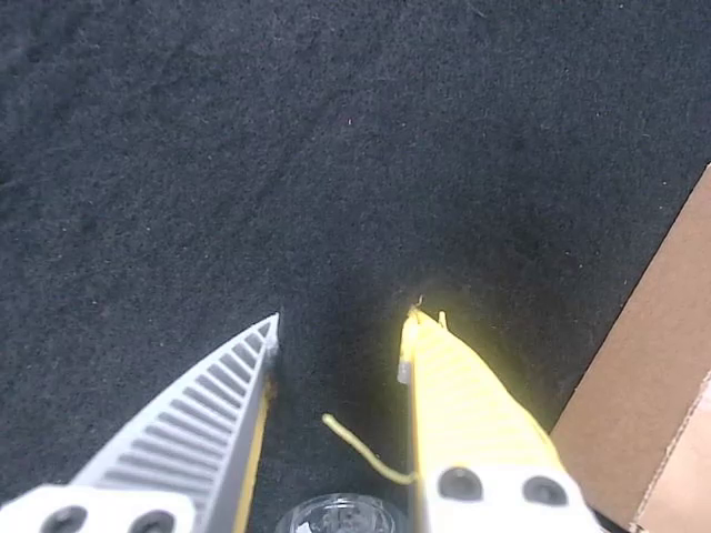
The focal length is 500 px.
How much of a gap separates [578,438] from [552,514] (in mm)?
110

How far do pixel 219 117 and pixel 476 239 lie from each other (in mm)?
93

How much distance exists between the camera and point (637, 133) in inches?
7.33

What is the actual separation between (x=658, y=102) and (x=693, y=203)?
40 mm

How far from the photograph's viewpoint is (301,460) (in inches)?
6.34

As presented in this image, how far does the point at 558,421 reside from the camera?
181 millimetres

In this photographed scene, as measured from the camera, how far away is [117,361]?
0.149 m

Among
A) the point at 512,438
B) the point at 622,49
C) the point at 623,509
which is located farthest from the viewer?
the point at 622,49

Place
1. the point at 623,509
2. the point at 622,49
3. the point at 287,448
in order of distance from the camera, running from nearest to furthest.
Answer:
the point at 623,509
the point at 287,448
the point at 622,49

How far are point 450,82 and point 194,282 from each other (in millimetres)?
106

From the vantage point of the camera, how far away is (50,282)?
0.145 m

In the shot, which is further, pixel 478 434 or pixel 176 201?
pixel 176 201

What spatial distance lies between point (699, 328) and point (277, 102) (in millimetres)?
145

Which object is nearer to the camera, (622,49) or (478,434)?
(478,434)

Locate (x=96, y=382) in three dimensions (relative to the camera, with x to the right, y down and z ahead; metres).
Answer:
(-0.072, 0.036, 0.148)

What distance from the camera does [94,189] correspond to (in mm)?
148

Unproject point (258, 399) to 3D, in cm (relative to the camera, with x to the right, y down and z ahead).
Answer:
(-1.7, 2.9, 10.4)

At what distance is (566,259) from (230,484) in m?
0.143

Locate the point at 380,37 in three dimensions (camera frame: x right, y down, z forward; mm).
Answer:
(12, -73, 165)

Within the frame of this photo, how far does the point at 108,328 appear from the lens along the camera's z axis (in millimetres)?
149

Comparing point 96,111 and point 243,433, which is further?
point 96,111

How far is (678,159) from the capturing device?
0.624ft

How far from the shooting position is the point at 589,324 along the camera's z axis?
183 mm
